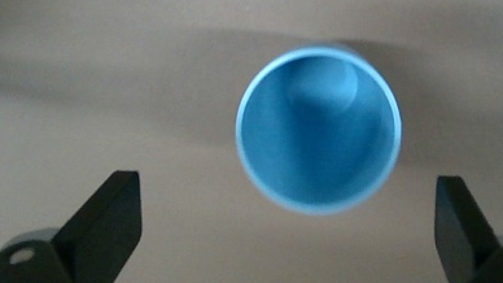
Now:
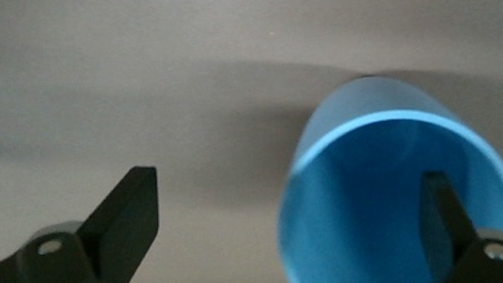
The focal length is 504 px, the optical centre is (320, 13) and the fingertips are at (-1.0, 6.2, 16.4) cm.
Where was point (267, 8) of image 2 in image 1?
out of view
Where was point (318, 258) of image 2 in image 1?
[269, 158]
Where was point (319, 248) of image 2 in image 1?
[271, 154]
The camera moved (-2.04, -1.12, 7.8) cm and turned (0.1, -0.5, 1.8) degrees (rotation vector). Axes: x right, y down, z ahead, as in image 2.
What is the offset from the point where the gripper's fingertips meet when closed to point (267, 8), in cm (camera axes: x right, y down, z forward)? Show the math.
In image 1: out of view, so can't triangulate
Depth ≈ 25.5 cm
Right of the camera = (x - centre x) × depth / focal length = (267 - 320) × 25.5 / 504 = -2.7 cm
Down from the camera = (y - centre y) × depth / focal length = (8 - 13) × 25.5 / 504 = -0.3 cm
Offset = (right, down, depth) - fingertips = (-2.7, -0.3, 25.5) - (-1.0, 6.2, 16.4) = (-1.7, -6.5, 9.1) cm
Between the fingers? no
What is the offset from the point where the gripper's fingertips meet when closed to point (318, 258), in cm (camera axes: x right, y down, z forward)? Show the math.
In image 1: (269, 158)
Lens distortion: small
Without the rotation = (269, 158) rotated by (-0.1, 0.5, -1.8) degrees = (278, 160)
Parallax in y = 160 - 258 = -98 px
Pixels from centre = 160 - 13 = 147 px
Depth = (focal length × move down - pixels from centre × move ahead) / parallax = (504 × (-1.12) - 147 × 7.8) / (-98) = (-564.48 - 1146.6) / (-98) = -1711.08 / (-98) = 17.5 cm
Right of the camera = (x - centre x) × depth / focal length = (318 - 320) × 17.5 / 504 = -0.1 cm
Down from the camera = (y - centre y) × depth / focal length = (258 - 13) × 17.5 / 504 = 8.5 cm
Offset = (right, down, depth) - fingertips = (-0.1, 8.5, 17.5) - (-1.0, 6.2, 16.4) = (0.9, 2.3, 1.1) cm
Between the fingers? no
